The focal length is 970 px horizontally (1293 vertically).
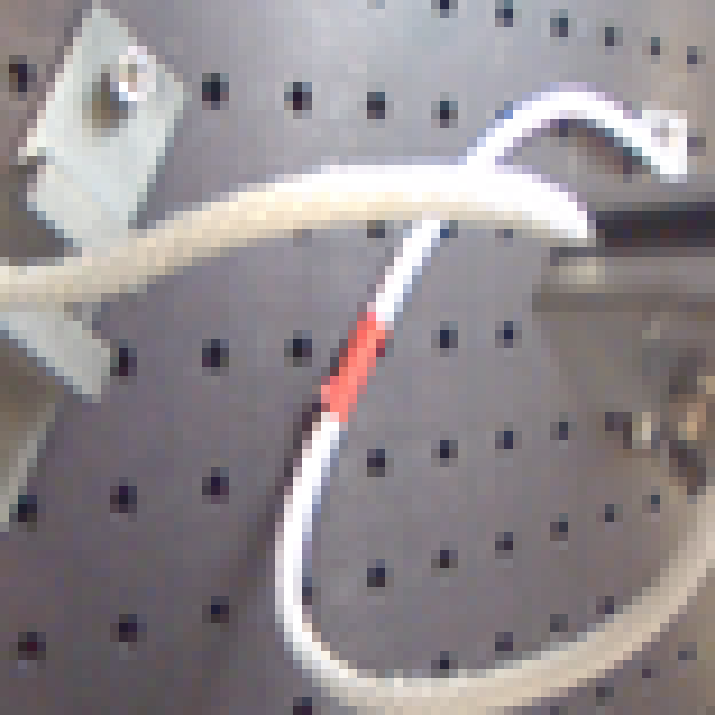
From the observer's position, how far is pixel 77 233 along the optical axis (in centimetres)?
18.2

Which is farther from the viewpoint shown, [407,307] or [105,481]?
[407,307]

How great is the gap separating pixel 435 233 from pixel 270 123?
0.175 feet

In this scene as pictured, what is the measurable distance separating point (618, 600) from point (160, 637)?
17.0 centimetres

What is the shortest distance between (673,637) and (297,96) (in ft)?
0.688

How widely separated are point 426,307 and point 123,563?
0.100 metres

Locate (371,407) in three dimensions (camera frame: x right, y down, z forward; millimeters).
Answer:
(4, 10, 260)

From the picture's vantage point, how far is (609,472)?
0.319 m

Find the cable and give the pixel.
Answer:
(197, 252)

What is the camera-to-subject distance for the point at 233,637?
0.239 m

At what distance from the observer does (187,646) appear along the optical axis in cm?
23.2

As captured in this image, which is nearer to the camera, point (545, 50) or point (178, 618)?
point (178, 618)

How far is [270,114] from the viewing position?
0.238m

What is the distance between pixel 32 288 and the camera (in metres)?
0.155

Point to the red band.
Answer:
(352, 371)

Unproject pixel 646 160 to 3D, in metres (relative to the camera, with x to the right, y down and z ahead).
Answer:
(0.098, -0.050, 0.314)

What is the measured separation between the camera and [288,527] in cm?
23.3

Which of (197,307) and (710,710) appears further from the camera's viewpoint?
(710,710)

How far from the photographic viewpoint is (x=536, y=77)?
11.43 inches
